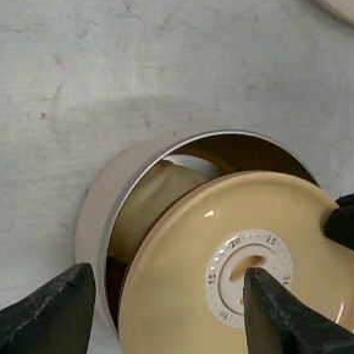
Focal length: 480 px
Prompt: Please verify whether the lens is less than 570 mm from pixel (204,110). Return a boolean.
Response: True

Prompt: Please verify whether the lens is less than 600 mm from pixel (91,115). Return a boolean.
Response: True

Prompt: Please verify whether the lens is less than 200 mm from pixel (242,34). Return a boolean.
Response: False

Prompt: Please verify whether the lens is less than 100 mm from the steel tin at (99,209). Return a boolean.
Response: False

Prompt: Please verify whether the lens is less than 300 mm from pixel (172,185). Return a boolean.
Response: True

